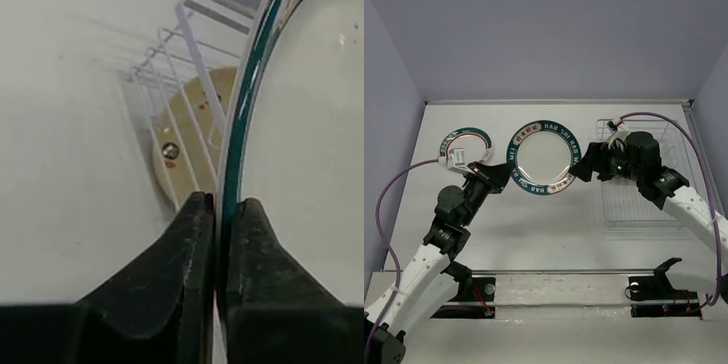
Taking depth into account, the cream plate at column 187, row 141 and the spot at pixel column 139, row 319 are 49.5 centimeters apart.
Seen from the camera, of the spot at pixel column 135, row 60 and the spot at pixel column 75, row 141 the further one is the spot at pixel column 135, row 60.
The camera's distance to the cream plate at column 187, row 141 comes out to 56.6 centimeters.
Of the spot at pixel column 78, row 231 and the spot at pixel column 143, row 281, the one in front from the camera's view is the spot at pixel column 143, row 281.
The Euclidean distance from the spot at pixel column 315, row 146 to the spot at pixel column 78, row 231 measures 30.2 centimeters.
